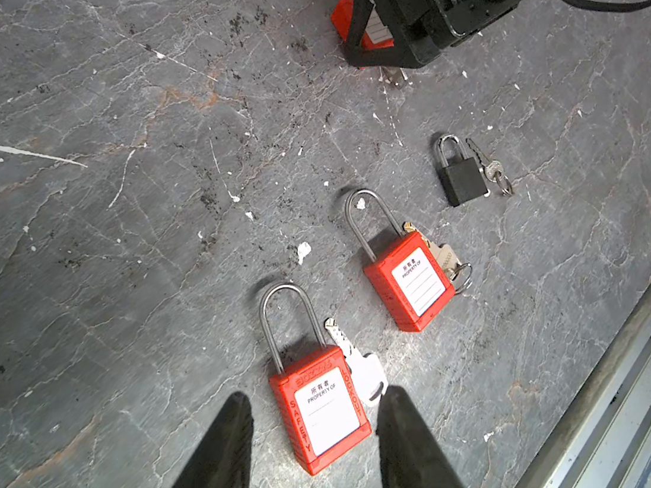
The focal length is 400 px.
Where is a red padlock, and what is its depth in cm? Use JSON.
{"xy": [323, 412], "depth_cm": 20.4}
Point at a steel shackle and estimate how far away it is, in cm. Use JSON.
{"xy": [279, 286], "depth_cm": 22.3}
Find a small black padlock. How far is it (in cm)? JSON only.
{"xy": [461, 177], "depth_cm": 29.3}
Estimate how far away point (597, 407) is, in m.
0.298
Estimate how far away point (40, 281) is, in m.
0.191
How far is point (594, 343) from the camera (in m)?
0.312
